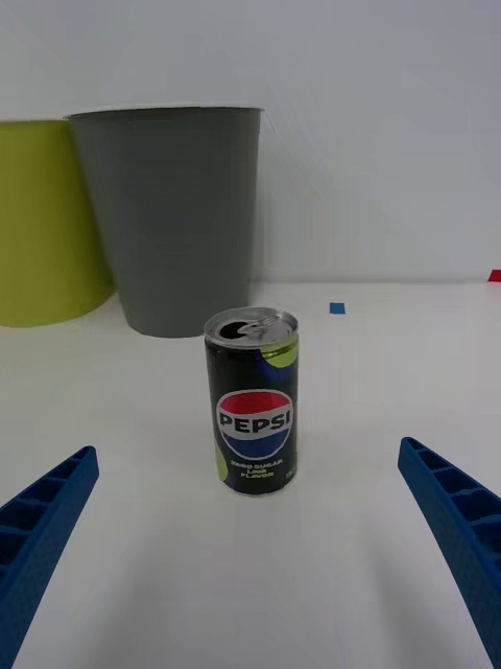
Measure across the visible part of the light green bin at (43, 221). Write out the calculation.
True span ≈ 22.6 cm
Edges: (56, 121), (56, 322)
Span in pixels = 322 - 121 = 201 px
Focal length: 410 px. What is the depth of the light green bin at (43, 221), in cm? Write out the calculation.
Distance from the camera = focal length × true span / span in pixels = 410 × 22.6 / 201 = 46.1 cm
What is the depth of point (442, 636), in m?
0.172
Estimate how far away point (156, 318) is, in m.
0.448
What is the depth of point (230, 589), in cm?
19.4
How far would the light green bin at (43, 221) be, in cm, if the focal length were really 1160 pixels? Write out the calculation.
Distance from the camera = focal length × true span / span in pixels = 1160 × 22.6 / 201 = 130.4 cm
